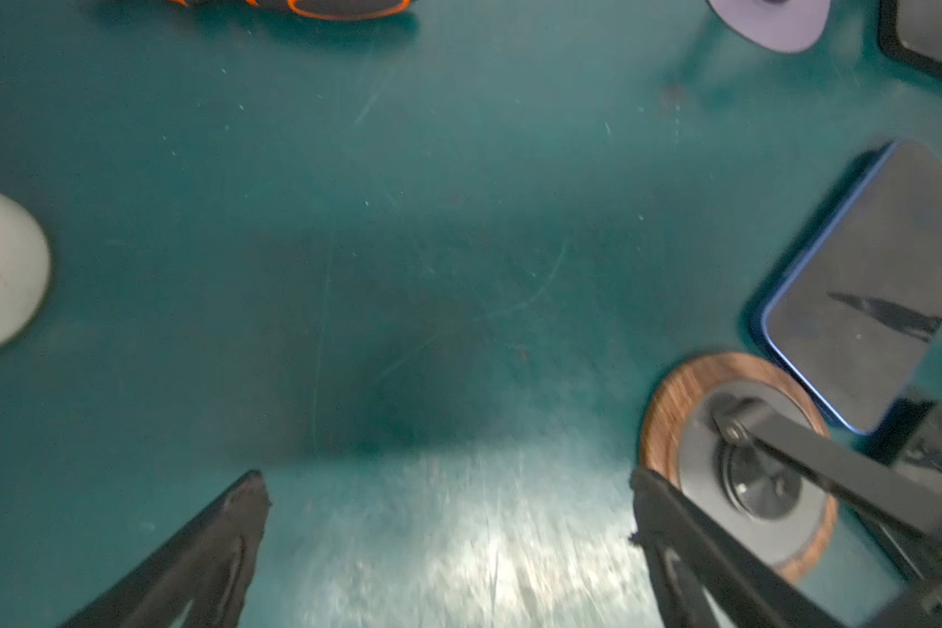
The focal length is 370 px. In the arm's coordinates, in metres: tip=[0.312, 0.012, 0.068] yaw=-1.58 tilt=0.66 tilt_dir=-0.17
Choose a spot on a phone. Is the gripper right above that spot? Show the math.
Phone: at (858, 306)
Where the gripper would land: (428, 448)
Offset right in the picture ≈ 0.217 m
Offset up in the picture ≈ 0.057 m
Picture right, in the arm's axes = (cos(yaw), sin(yaw)) = (cos(-1.58), sin(-1.58)) = (-0.009, -1.000)
Picture up, in the arm's axes = (-sin(yaw), cos(yaw)) = (1.000, -0.009)
Move = offset right × picture right + offset up × picture up = 0.217 × (-0.009, -1.000) + 0.057 × (1.000, -0.009) = (0.055, -0.218) m
Goal = tip + move = (0.312, 0.012) + (0.055, -0.218) = (0.367, -0.206) m
Distance to move = √(0.055² + (-0.218)²) = 0.225 m
Lined up (within 0.02 m)? 0.225 ≥ 0.02, so no
